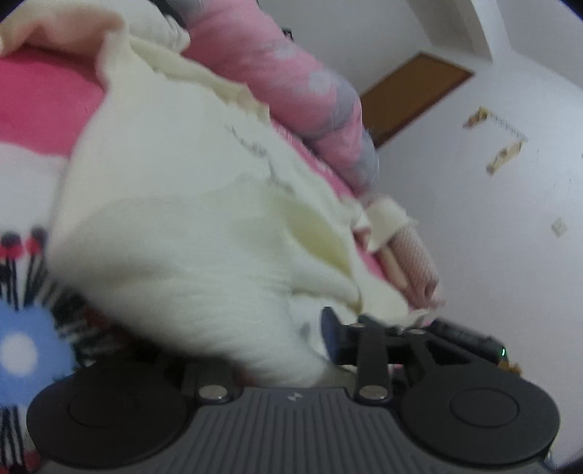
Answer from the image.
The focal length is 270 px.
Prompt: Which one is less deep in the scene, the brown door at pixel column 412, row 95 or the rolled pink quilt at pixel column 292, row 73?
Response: the rolled pink quilt

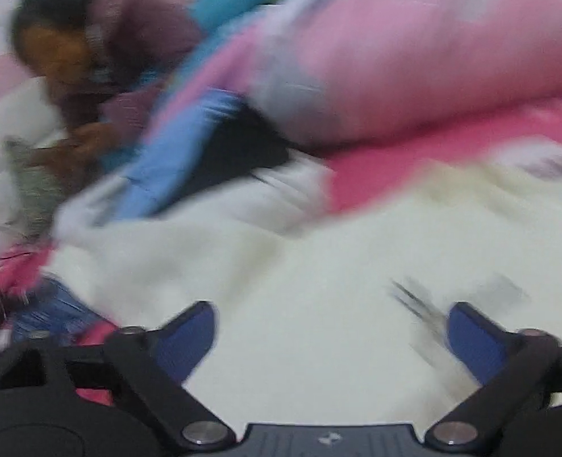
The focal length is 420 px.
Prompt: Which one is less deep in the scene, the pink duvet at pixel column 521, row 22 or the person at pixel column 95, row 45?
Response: the pink duvet

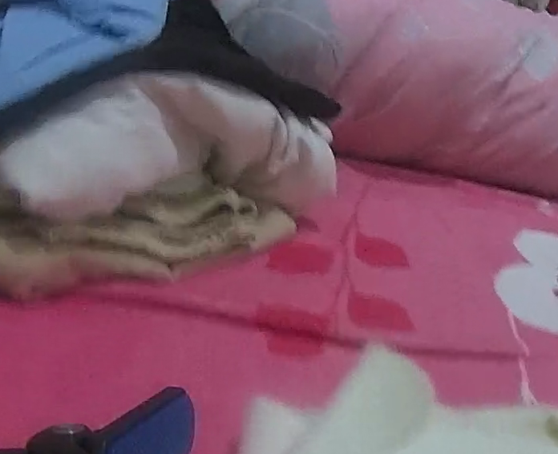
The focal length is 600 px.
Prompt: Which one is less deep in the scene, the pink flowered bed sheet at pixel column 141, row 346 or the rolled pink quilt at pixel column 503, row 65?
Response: the pink flowered bed sheet

